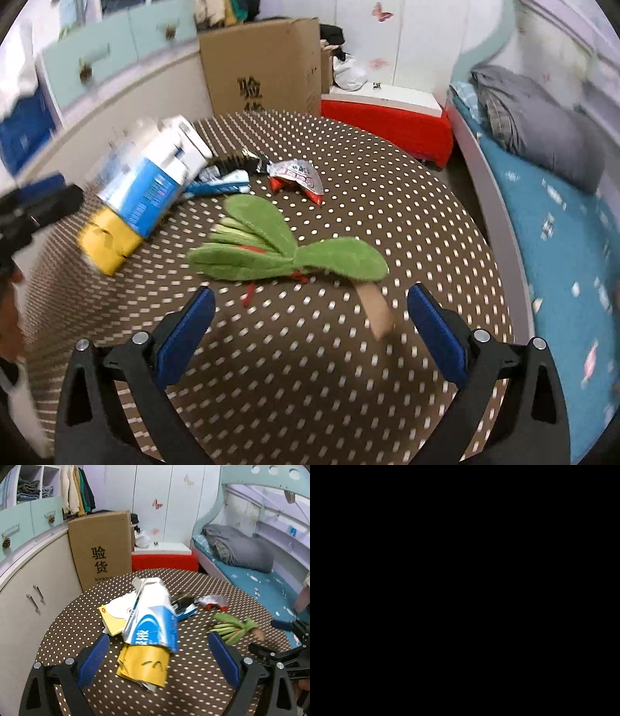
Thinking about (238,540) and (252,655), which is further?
(238,540)

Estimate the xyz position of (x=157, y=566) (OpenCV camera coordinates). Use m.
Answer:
(0.029, -0.262, 1.424)

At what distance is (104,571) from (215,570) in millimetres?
1008

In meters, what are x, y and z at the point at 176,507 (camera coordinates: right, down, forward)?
(0.252, -1.033, 1.339)

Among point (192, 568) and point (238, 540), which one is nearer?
point (238, 540)

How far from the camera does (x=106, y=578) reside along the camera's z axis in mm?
1015

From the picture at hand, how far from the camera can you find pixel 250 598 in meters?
0.31

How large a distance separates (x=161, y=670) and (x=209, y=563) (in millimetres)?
1314

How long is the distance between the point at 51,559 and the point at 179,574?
2.421 feet

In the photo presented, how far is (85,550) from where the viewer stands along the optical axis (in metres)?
0.83

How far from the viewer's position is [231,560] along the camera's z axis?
43.04 inches

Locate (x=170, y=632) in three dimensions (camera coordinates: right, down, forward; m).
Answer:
(0.022, 0.058, 0.172)

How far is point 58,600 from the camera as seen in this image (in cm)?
66.8

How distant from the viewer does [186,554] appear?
1.42m

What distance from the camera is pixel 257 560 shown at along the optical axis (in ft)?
3.59

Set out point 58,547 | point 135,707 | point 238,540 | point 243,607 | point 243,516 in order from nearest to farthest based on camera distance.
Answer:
point 135,707 → point 243,607 → point 58,547 → point 238,540 → point 243,516

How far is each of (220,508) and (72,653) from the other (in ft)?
6.48

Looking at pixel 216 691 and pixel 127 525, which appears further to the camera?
pixel 127 525

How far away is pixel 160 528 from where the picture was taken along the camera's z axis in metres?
1.50

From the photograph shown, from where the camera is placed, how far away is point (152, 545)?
1.48 metres

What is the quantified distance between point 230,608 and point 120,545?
0.82 m

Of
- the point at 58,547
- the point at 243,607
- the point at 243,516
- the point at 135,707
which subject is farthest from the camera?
the point at 243,516

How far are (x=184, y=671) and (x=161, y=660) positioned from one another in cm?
5.0
